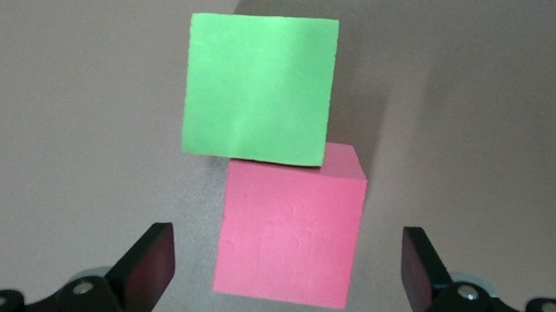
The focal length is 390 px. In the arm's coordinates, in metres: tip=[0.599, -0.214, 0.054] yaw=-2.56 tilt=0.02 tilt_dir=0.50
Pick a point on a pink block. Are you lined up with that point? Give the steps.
Pink block: at (291, 216)
Where the gripper would land: (288, 244)
Gap right in the image: about 0.002 m
Gap up in the image: about 0.013 m
Image right, in the arm's axes = (cos(yaw), sin(yaw)) = (cos(-2.56), sin(-2.56)) = (-0.836, -0.549)
Image up, in the arm's axes = (-sin(yaw), cos(yaw)) = (0.549, -0.836)
Move = gap right * image right + gap up * image up = 0.002 * (-0.836, -0.549) + 0.013 * (0.549, -0.836) = (0.005, -0.012) m
New position = tip + move = (0.599, -0.214) + (0.005, -0.012) = (0.604, -0.226) m
Length of the move = sqrt(0.005^2 + (-0.012)^2) = 0.013 m
Lined up (within 0.02 m)? 0.013 < 0.02, so yes
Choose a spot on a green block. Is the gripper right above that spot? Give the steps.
Green block: at (259, 70)
Where the gripper would land: (288, 244)
Gap right in the image: about -0.009 m
Gap up in the image: about 0.075 m
Image right, in the arm's axes = (cos(yaw), sin(yaw)) = (cos(-2.56), sin(-2.56)) = (-0.836, -0.549)
Image up, in the arm's axes = (-sin(yaw), cos(yaw)) = (0.549, -0.836)
Move = gap right * image right + gap up * image up = -0.009 * (-0.836, -0.549) + 0.075 * (0.549, -0.836) = (0.049, -0.058) m
New position = tip + move = (0.599, -0.214) + (0.049, -0.058) = (0.648, -0.272) m
Length of the move = sqrt(0.049^2 + (-0.058)^2) = 0.076 m
Lined up (within 0.02 m)? 0.076 >= 0.02, so no
